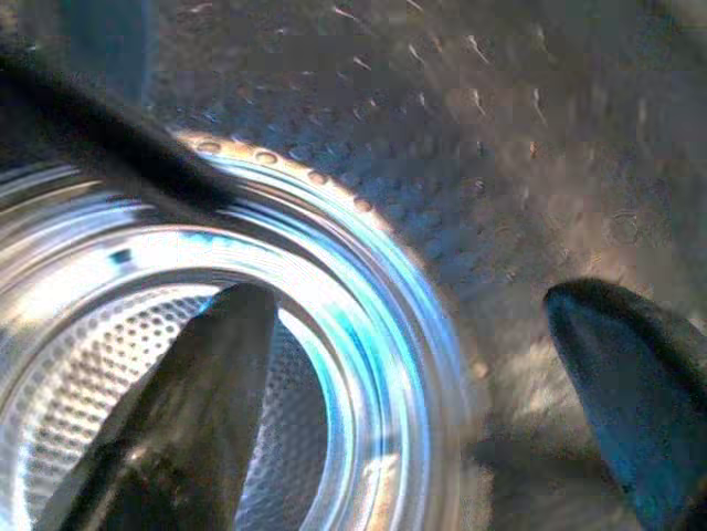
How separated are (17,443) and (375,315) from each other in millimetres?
355

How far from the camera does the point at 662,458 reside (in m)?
0.065

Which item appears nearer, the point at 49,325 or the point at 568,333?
the point at 568,333

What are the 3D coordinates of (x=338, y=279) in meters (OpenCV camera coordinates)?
(-0.017, 0.021, 0.488)

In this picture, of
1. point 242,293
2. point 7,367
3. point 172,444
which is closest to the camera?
point 172,444

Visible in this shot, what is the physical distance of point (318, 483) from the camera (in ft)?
1.574

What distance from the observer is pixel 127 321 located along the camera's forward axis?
441 mm

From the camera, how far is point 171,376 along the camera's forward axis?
60 mm

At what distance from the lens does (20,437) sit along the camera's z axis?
1.328 ft

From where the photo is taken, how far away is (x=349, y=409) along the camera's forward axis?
49.0 cm

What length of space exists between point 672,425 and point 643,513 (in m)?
0.018

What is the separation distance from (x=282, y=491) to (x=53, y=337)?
0.904ft

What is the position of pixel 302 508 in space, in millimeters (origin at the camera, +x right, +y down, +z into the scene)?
(-55, 264, 474)

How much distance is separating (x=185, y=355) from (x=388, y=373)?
1.450ft

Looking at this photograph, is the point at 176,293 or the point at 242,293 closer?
the point at 242,293

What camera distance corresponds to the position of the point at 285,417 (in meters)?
0.486

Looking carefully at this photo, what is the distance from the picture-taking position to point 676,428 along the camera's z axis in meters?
0.062
